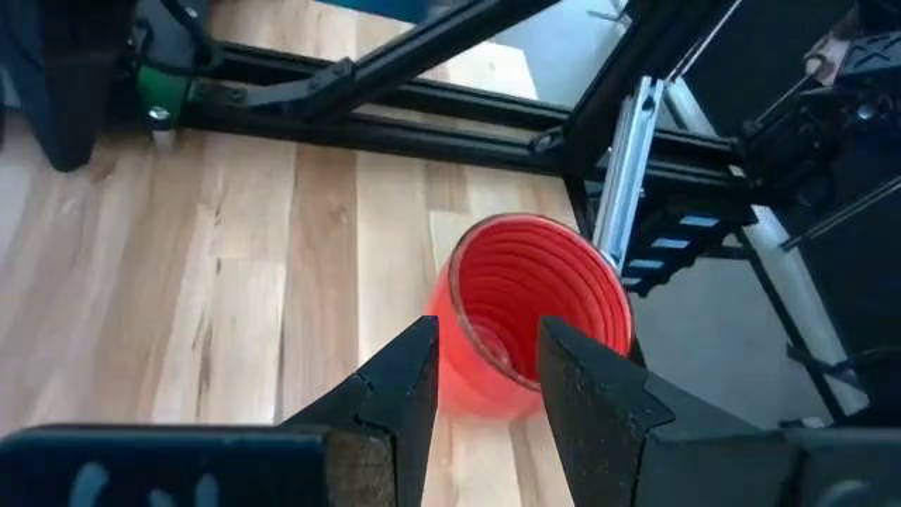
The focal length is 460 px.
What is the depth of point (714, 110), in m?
2.246
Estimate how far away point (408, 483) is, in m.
0.067
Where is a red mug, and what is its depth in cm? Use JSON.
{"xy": [524, 272], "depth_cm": 23.6}
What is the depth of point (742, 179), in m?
0.466
